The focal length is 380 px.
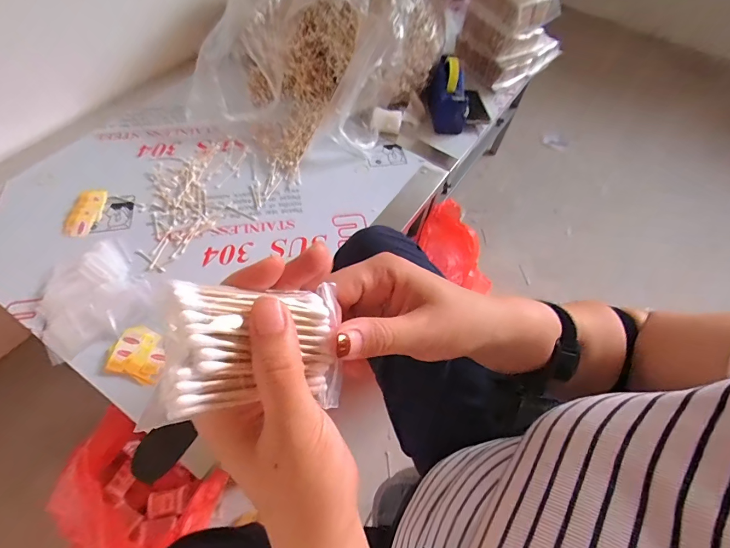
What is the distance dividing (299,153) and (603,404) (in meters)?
0.786

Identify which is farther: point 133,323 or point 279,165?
point 279,165

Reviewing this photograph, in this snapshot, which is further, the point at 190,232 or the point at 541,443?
the point at 190,232

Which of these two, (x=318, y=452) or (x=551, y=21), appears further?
(x=551, y=21)

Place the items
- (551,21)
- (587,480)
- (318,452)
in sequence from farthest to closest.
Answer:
(551,21) > (587,480) > (318,452)

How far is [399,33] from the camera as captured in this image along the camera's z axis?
0.843 metres

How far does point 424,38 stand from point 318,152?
37.6cm

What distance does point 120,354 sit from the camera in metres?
0.608

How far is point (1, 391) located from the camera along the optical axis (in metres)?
1.119

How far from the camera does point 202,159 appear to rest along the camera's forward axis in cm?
86.4

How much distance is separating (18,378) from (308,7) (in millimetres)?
1353

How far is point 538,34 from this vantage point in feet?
3.759

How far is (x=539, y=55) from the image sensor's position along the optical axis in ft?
4.057

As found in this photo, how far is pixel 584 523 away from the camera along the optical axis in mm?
191

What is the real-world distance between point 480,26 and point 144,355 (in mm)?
1188

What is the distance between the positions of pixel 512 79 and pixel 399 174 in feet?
1.874

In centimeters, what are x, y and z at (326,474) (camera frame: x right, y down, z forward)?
(-1.6, 8.5, 16.0)

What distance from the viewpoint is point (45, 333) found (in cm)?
62.1

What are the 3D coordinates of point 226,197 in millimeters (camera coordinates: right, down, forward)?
(-293, -162, 804)

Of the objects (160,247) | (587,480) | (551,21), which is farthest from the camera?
(551,21)

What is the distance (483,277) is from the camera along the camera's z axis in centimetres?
131.3

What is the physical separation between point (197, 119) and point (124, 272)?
417mm

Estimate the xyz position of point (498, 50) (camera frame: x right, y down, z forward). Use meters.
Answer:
(0.413, -0.691, 1.170)
